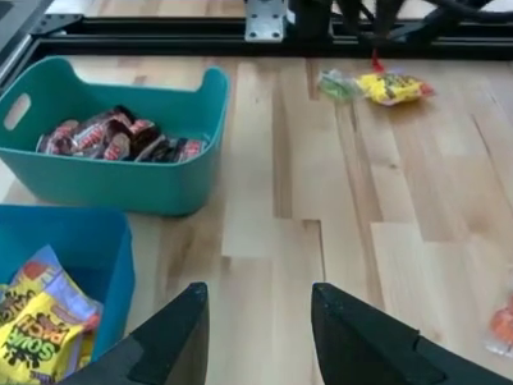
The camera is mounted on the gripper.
Are the fingers to the left of the teal bin at [164, 189]? Reply YES or NO. Answer: NO
left or right: which way must the blue bin at [3, 232] shift to be centred horizontally in the frame? Answer: right
